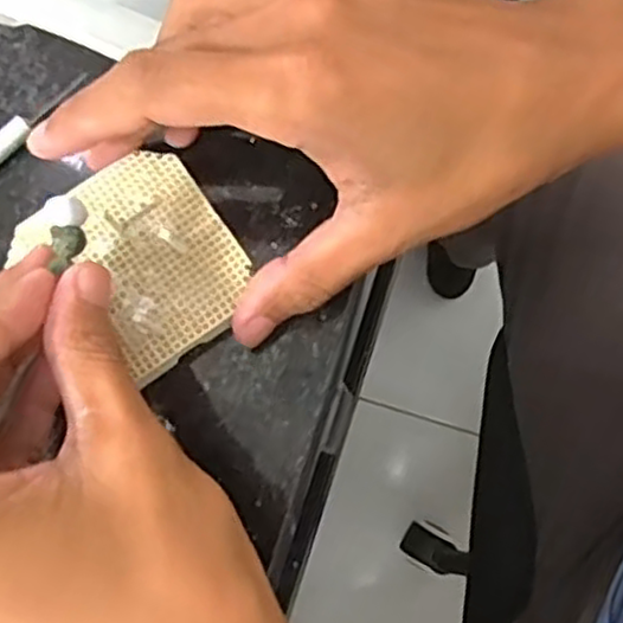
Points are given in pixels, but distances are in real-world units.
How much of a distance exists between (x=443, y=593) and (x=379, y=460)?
17.6 centimetres

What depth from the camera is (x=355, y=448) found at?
986mm

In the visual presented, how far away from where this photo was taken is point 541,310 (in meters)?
0.530

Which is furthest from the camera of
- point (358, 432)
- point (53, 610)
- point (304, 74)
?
point (358, 432)

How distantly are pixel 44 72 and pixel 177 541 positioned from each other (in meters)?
0.183

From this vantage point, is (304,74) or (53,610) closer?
(53,610)

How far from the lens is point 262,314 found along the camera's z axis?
0.831ft

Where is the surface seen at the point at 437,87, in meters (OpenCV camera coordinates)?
(0.034, -0.060, 0.217)

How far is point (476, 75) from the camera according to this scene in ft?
0.725

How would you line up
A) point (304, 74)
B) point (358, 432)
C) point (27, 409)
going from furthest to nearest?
point (358, 432) → point (27, 409) → point (304, 74)

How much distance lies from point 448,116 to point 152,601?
0.467ft

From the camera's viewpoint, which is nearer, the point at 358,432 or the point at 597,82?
the point at 597,82

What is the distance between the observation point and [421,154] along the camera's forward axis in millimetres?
223

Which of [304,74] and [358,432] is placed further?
[358,432]

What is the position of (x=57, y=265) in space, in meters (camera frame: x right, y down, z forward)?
(-0.070, -0.013, 0.234)

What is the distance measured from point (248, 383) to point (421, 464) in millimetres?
749

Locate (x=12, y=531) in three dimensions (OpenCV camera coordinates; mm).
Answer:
(-65, 48, 184)

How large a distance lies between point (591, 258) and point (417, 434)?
0.515 meters

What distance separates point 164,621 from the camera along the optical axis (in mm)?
184

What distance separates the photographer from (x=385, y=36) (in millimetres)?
217

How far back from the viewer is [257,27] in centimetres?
22.7

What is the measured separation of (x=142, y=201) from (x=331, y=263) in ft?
0.227

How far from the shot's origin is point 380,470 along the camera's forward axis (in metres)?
0.980
